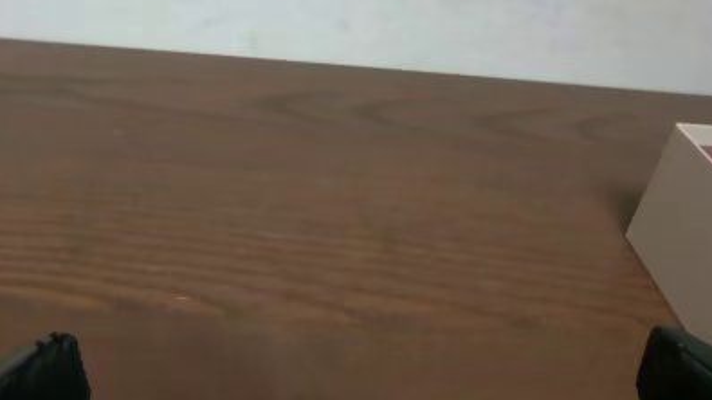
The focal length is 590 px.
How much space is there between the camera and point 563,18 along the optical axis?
579 mm

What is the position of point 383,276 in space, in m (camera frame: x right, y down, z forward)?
(0.016, 0.045, 0.357)

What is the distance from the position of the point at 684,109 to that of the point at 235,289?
51.5 centimetres

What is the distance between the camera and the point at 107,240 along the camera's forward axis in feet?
1.160

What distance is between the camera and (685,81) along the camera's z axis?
62.3 cm

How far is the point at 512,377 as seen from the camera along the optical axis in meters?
0.309

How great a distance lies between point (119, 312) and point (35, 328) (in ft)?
0.133

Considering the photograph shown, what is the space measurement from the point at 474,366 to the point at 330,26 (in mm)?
379

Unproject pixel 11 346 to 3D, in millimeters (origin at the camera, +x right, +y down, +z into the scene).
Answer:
(-168, 71, 287)

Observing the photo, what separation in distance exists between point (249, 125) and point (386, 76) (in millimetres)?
172

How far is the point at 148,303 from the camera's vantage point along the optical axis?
31.9 centimetres

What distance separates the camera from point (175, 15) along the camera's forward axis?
56.3cm

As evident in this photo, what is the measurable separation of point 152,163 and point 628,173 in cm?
38.0

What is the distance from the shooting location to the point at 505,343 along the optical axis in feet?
1.074

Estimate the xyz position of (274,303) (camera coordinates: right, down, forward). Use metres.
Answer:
(-0.045, 0.057, 0.330)

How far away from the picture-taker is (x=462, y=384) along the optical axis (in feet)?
0.991

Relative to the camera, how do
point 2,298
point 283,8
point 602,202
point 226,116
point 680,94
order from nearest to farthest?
1. point 2,298
2. point 602,202
3. point 226,116
4. point 283,8
5. point 680,94

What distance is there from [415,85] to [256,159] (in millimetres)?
210

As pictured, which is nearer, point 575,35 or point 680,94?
point 575,35

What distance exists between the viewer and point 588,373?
31.7 centimetres

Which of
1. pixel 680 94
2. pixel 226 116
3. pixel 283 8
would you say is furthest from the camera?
pixel 680 94

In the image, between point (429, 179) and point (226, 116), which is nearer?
point (429, 179)

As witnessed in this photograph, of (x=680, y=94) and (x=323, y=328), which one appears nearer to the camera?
(x=323, y=328)
